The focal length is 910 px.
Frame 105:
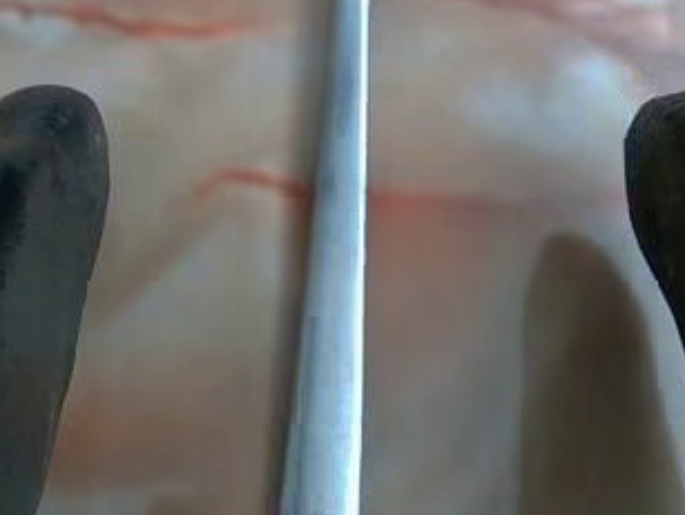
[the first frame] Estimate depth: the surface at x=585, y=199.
11.3 cm
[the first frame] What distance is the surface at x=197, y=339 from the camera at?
9.9 cm
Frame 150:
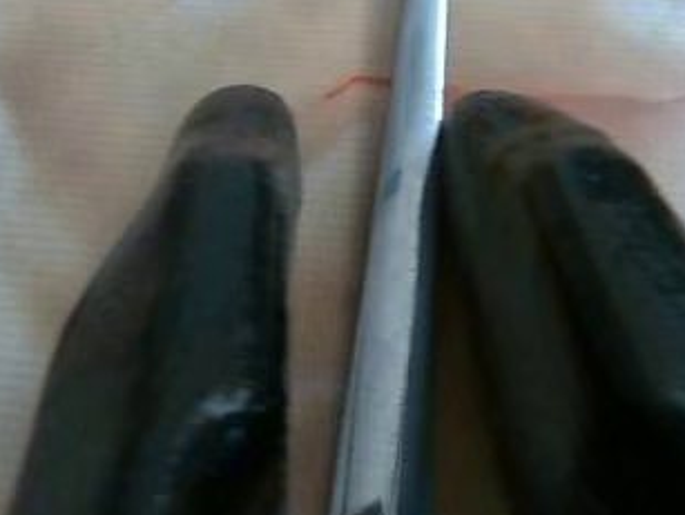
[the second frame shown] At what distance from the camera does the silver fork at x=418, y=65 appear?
10.9 cm
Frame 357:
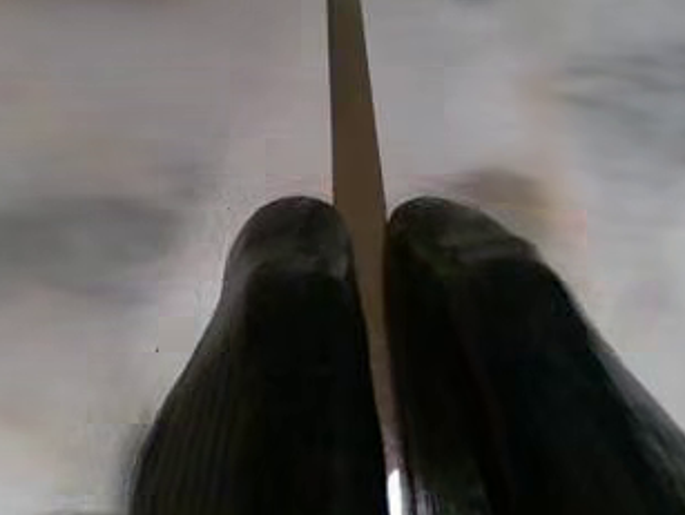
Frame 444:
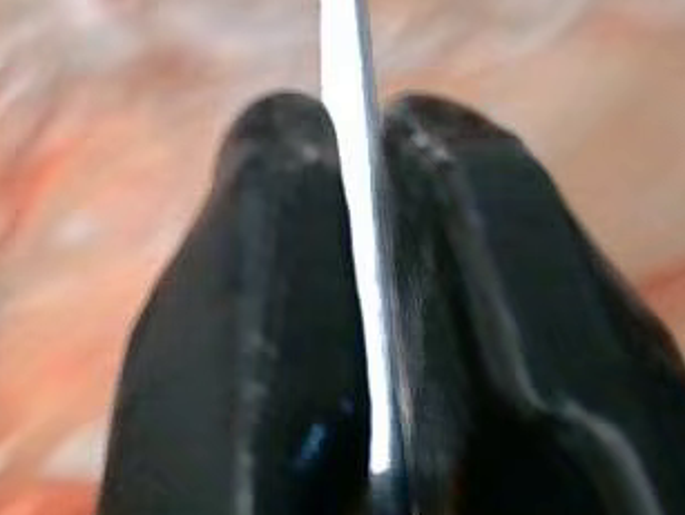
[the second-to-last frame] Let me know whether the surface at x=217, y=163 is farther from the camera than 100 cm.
nope
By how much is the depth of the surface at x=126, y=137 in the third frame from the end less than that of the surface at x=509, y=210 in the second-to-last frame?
59.7 cm
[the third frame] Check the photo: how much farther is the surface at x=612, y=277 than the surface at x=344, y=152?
59.7 cm
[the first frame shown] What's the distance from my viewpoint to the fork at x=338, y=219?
10.9 cm
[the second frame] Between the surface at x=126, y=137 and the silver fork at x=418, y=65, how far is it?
3.6 cm
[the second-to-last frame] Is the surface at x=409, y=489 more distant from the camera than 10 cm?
nope
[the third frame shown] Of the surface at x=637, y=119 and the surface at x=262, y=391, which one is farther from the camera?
the surface at x=637, y=119
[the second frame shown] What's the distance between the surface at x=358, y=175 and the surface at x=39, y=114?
3.8 cm
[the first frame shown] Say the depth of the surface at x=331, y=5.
12.5 cm
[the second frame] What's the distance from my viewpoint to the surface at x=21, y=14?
11.1 cm
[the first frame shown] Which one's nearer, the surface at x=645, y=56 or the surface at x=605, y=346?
the surface at x=605, y=346
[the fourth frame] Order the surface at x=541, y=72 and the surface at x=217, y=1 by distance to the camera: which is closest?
the surface at x=541, y=72
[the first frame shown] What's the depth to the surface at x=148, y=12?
12.1 cm
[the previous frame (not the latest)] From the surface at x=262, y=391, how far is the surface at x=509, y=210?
65.1 cm
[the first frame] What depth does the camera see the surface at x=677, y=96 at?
10.9 cm
